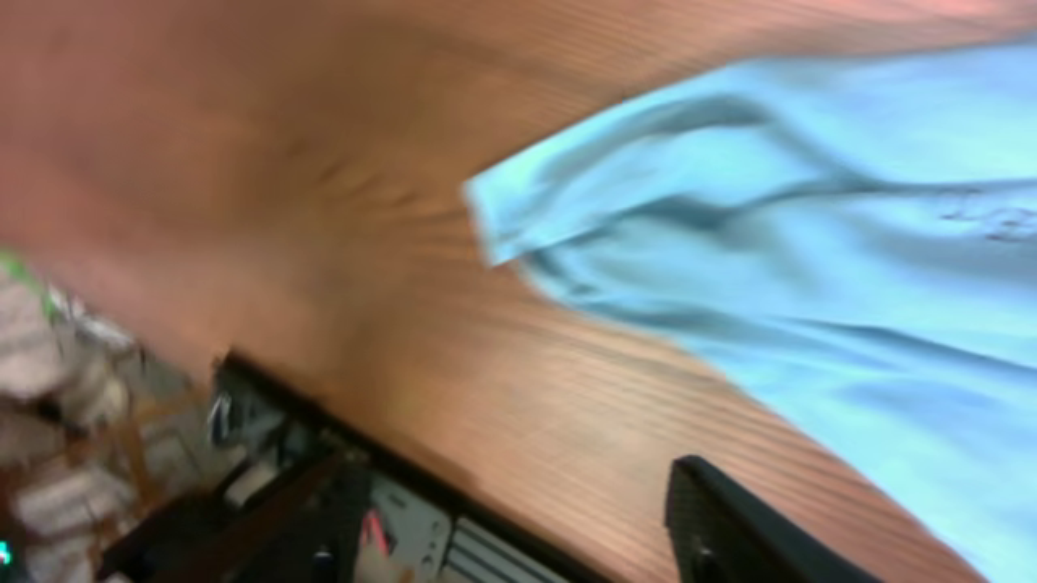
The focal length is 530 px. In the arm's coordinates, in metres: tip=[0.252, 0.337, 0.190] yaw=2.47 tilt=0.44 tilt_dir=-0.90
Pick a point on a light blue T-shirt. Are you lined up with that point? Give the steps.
Light blue T-shirt: pixel (780, 212)
Going straight down, the gripper lands at: (679, 242)
Error right in the picture ~ 0.043 m
Error up in the picture ~ 0.019 m
Picture right, in the arm's axes = (cos(yaw), sin(yaw)) = (cos(2.47), sin(2.47)) = (-0.783, 0.622)
Picture up, in the arm's axes = (-sin(yaw), cos(yaw)) = (-0.622, -0.783)
Move = error right * picture right + error up * picture up = 0.043 * (-0.783, 0.622) + 0.019 * (-0.622, -0.783) = (-0.045, 0.012) m
Goal = tip + move = (0.252, 0.337) + (-0.045, 0.012) = (0.207, 0.349) m
Length of the move = sqrt((-0.045)**2 + 0.012**2) = 0.047 m
Lined up (within 0.02 m)? 0.047 >= 0.02, so no
